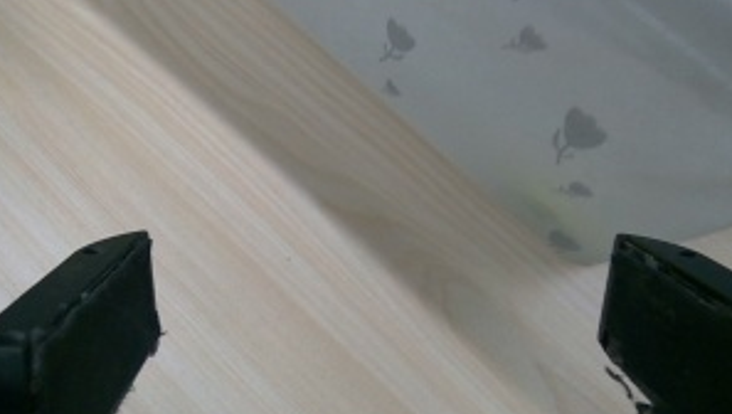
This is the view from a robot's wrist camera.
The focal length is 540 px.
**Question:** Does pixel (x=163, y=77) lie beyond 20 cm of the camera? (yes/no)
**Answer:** Yes

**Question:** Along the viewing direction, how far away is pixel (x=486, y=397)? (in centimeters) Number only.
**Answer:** 30.3

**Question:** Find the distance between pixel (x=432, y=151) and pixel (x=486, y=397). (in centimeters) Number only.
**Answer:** 14.8

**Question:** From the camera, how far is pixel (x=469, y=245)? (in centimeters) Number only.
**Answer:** 32.4

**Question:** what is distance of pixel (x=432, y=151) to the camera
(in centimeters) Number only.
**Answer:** 33.7

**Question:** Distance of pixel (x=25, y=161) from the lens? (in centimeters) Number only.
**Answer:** 32.0

